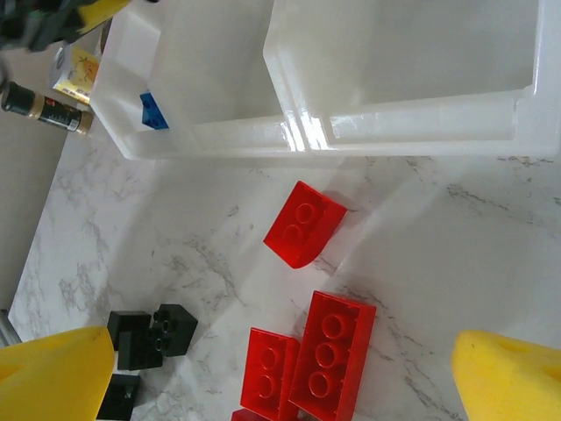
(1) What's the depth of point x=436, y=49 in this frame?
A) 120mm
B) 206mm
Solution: B) 206mm
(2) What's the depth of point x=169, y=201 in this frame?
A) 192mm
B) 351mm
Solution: B) 351mm
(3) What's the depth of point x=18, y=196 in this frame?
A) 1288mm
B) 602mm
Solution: B) 602mm
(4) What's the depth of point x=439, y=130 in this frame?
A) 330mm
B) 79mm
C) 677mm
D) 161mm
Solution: D) 161mm
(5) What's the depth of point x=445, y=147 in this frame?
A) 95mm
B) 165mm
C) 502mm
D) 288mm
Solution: B) 165mm
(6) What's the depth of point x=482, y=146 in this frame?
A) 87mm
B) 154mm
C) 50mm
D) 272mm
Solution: B) 154mm
